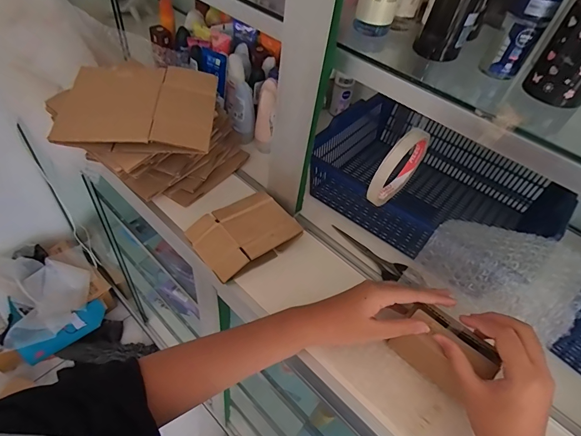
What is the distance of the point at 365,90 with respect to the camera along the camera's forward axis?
2.547 feet

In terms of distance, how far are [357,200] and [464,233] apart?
19.1cm

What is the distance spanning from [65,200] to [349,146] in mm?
1142

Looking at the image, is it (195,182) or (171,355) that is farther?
(195,182)

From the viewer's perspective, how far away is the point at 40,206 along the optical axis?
1.263m

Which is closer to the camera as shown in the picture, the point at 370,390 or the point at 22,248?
the point at 370,390

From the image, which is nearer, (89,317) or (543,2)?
(543,2)

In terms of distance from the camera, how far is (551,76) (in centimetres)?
33.9

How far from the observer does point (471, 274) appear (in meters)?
0.435

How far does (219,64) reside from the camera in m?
0.639

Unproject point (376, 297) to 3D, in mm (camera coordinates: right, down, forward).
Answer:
(91, 88, 385)

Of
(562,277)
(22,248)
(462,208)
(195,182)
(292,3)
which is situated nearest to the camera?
(292,3)

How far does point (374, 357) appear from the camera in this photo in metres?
0.417

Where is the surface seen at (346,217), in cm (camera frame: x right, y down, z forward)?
(8.7, 0.2, 57.9)

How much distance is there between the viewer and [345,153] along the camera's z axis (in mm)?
656

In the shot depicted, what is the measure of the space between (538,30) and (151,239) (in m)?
0.977

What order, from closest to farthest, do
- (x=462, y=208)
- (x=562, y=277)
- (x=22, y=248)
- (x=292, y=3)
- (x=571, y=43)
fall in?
(x=571, y=43) < (x=292, y=3) < (x=562, y=277) < (x=462, y=208) < (x=22, y=248)

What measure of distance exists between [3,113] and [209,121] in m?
0.669

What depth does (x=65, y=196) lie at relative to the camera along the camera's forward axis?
1271 millimetres

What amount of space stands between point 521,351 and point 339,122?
1.316 feet

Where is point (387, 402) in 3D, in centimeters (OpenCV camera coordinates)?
(10.8, 20.9, 38.9)

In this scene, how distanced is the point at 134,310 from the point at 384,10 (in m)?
1.470

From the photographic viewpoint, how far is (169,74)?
547mm
